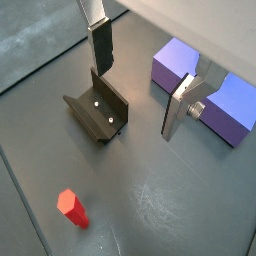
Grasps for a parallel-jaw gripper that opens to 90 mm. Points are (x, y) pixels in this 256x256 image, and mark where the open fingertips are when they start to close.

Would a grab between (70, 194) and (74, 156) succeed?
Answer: No

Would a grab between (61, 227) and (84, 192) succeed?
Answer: Yes

